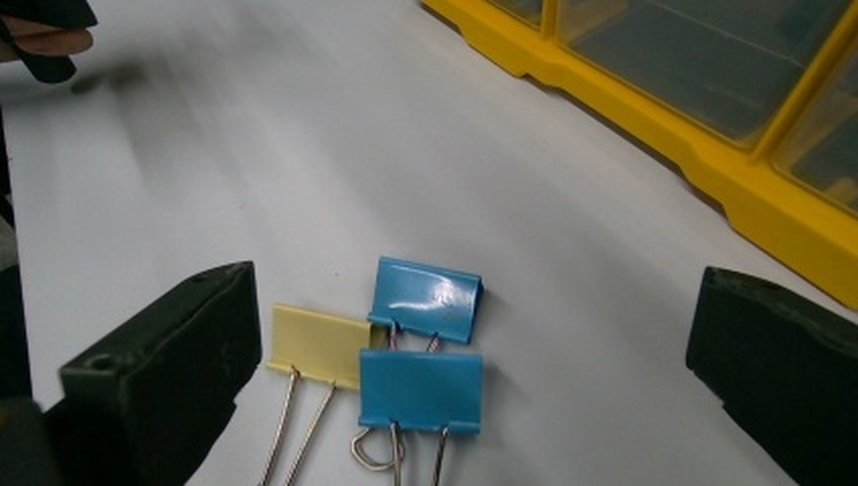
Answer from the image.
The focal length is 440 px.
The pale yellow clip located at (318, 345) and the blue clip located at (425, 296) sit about 2 inches from each other.
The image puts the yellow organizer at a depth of 7 inches.
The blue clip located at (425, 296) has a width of 1 inch.
